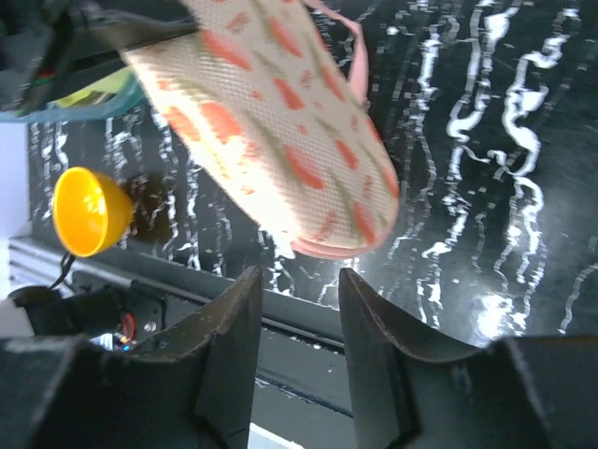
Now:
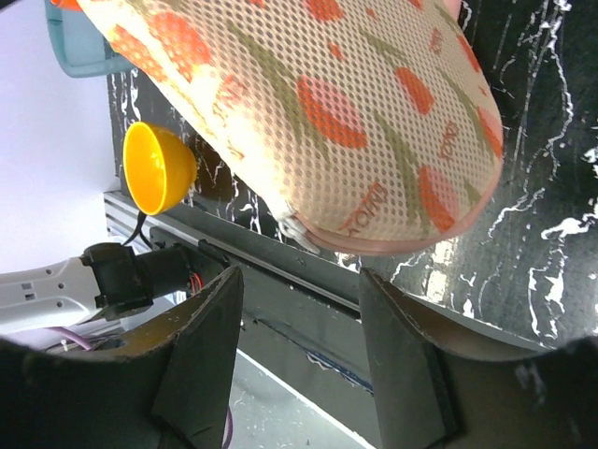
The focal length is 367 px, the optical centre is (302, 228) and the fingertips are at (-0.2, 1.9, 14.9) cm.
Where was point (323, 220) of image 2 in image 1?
[304, 232]
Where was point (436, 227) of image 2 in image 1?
[366, 240]
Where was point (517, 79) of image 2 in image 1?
[400, 149]
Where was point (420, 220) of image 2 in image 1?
[356, 235]
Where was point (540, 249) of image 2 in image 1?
[423, 265]
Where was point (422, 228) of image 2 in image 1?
[358, 240]
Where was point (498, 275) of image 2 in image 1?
[398, 287]
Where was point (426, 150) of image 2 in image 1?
[356, 192]
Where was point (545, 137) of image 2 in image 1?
[419, 188]
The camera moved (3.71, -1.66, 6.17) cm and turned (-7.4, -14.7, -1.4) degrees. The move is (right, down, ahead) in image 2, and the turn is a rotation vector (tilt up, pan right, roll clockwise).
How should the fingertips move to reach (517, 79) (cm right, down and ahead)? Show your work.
Match in image 1: (400, 149)
Lens distortion: small, but there's too little parallax to triangulate reliably
Depth by eye ~ 21.2 cm
Right of the camera ~ 12.6 cm
Down from the camera ~ -8.7 cm
Offset = (right, down, depth) - fingertips = (12.6, -8.7, 21.2) - (-0.2, 1.9, 14.9) = (12.8, -10.6, 6.3) cm
Is that point where the fingertips would close? no
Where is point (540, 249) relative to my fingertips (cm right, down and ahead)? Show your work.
Match in image 1: (423, 265)
Lens distortion: small
Corrected for the turn = (423, 265) rotated by (7.4, 14.7, 1.4) degrees = (538, 223)
Disparity in y = 223 - 249 = -26 px
Pixels from centre = 223 - 228 = -5 px
Depth = (focal length * move down - pixels from centre * move ahead) / disparity = (367 * (-1.66) - (-5) * 6.17) / (-26) = (-609.22 - (-30.85)) / (-26) = -578.37 / (-26) = 22.2 cm
Right of the camera ~ 14.6 cm
Down from the camera ~ 1.3 cm
Offset = (right, down, depth) - fingertips = (14.6, 1.3, 22.2) - (-0.2, 1.9, 14.9) = (14.8, -0.6, 7.3) cm
Is that point where the fingertips would close? no
